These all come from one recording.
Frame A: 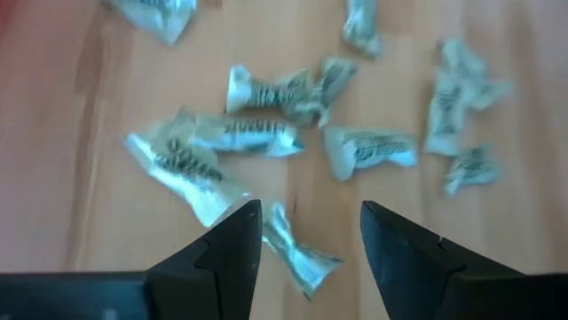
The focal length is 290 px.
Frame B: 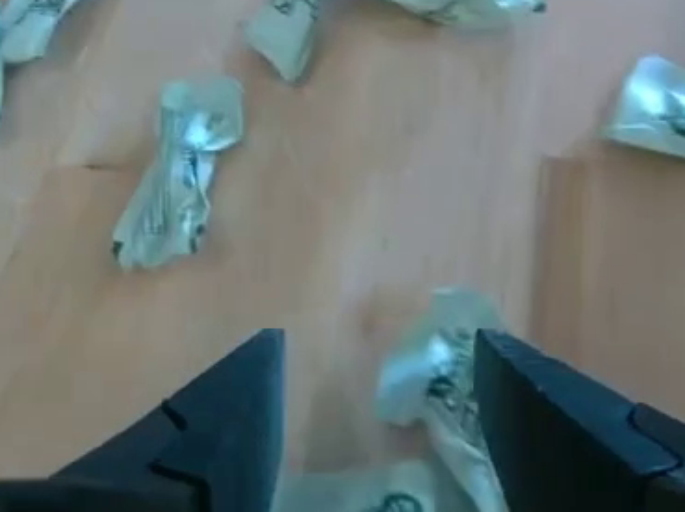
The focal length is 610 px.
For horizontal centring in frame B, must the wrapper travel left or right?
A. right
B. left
A. right
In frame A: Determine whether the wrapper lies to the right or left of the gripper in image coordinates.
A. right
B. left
A. right
